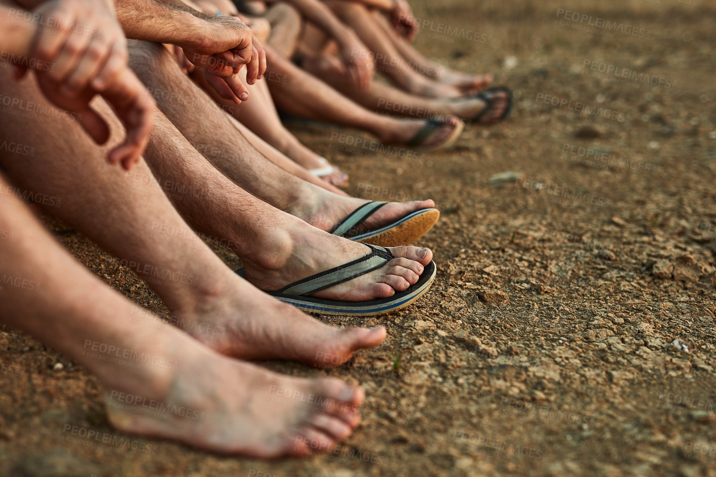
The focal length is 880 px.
Input: What distance is the flip flop at column 346, row 275 from the camera at in mm?
Output: 1001 millimeters
Input: Work out which of the spot at pixel column 181, row 33 and the spot at pixel column 80, row 29 is closer to the camera.
Output: the spot at pixel column 80, row 29
Input: Find the real distance, not the image one, between the tan soled flip flop at column 387, row 232 and the flip flop at column 346, row 275. In mm, please.
Output: 134 millimeters
